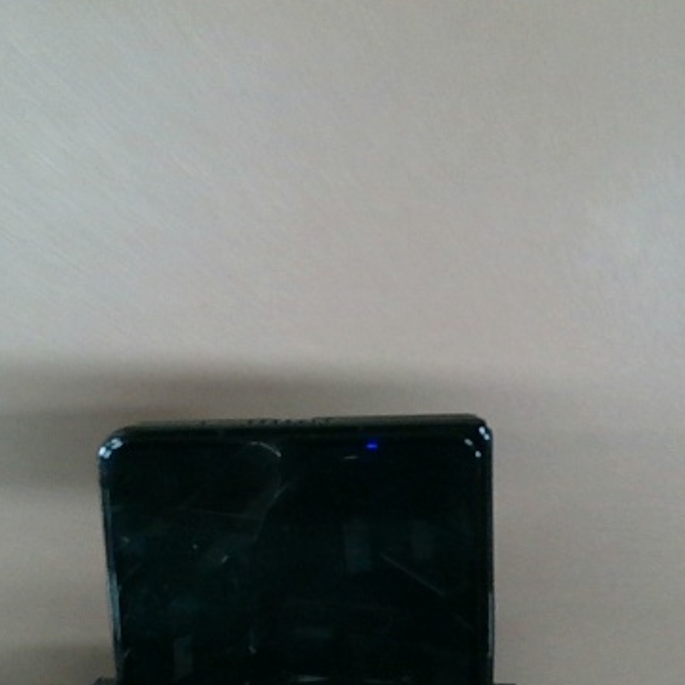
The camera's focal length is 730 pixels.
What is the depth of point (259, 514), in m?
0.13
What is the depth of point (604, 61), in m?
0.19
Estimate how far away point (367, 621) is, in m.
0.13
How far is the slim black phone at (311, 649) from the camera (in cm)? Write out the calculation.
True size ≈ 6.8 cm
Edge pixels: (116, 654), (491, 646)
Apparent size = √((491 - 116)² + (654 - 646)²) = 375 px
Distance = focal length × true size / apparent size = 730 × 6.8 / 375 = 13.2 cm
